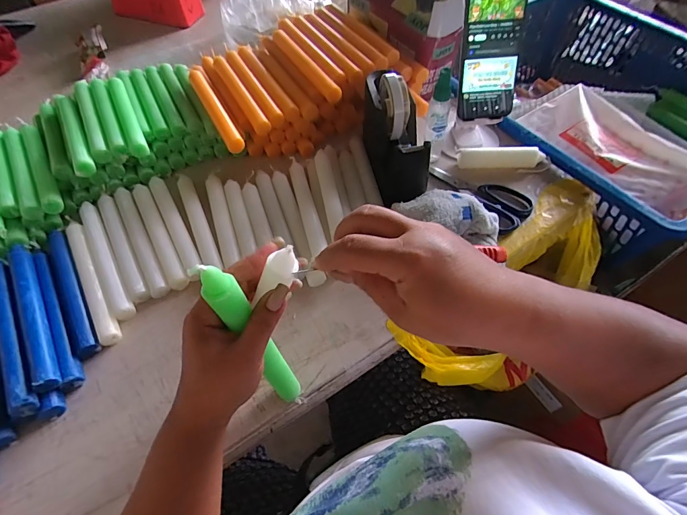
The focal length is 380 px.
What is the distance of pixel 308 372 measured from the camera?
0.401 meters

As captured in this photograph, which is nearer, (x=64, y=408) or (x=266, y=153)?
(x=64, y=408)

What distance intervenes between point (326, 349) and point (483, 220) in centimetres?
23.9

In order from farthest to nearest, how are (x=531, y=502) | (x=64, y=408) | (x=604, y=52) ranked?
1. (x=604, y=52)
2. (x=64, y=408)
3. (x=531, y=502)

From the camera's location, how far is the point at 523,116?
0.690 m

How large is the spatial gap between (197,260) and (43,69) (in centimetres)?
67.5

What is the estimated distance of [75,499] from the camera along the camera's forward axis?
340 millimetres

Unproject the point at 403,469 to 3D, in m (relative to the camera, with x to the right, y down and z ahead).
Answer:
(0.041, 0.143, 0.254)

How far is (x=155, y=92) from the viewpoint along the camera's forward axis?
61.0cm

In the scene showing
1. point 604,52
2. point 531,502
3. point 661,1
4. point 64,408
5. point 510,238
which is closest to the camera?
point 531,502

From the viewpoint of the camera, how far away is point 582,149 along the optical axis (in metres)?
0.609

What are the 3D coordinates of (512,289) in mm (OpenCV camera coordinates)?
(100, 19, 224)

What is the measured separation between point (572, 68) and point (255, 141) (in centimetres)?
76.2

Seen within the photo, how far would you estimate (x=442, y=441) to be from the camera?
265 mm

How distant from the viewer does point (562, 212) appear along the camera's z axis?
502 mm

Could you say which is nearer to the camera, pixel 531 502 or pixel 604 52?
pixel 531 502

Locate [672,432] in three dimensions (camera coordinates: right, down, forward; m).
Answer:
(0.195, 0.104, 0.224)

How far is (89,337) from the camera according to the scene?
0.405 metres

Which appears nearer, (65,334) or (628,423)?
(628,423)

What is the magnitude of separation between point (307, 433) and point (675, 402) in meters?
0.953

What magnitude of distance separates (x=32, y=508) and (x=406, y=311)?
0.388m

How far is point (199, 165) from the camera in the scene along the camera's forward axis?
580mm

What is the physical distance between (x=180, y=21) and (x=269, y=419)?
35.06 inches
